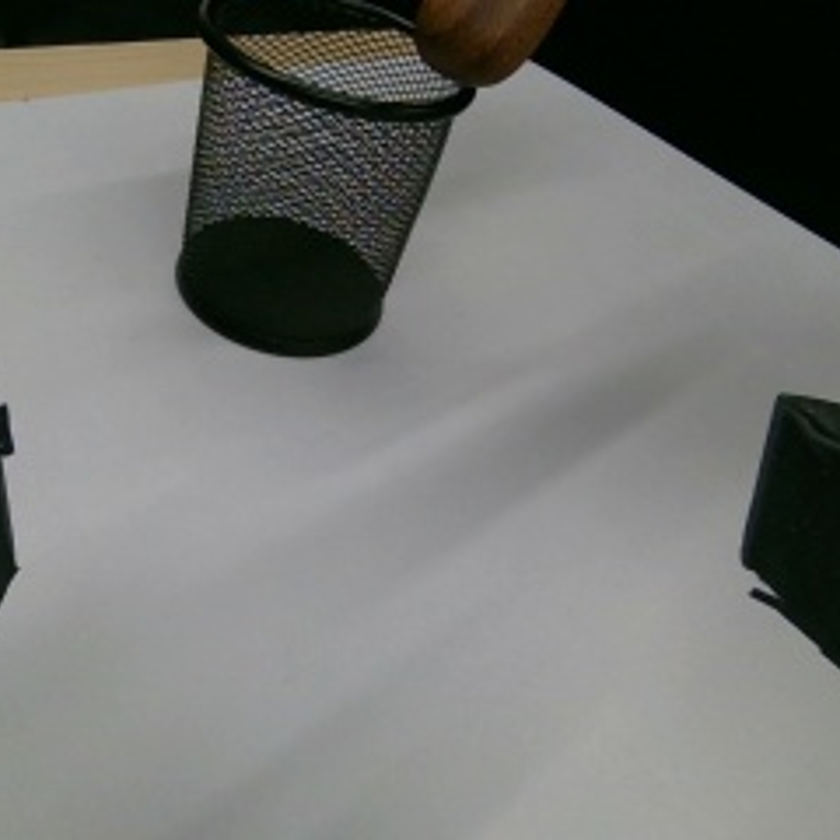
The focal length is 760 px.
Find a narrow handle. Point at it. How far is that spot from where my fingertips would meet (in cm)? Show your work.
Where the fingertips would meet: at (394, 470), depth ≈ 11.4 cm
Narrow handle: at (481, 36), depth ≈ 17.8 cm
Ahead = object depth − fingertip depth = 17.8 − 11.4 = 6.4 cm
Right of the fingertips ≈ 2.6 cm
Down from the fingertips ≈ -9.8 cm
Straight-line distance = √(ahead² + right² + down²) = √(6.4² + 2.6² + (-9.8)²) = 12.0 cm
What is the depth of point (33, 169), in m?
0.322
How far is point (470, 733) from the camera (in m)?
0.197
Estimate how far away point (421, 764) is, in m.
0.188
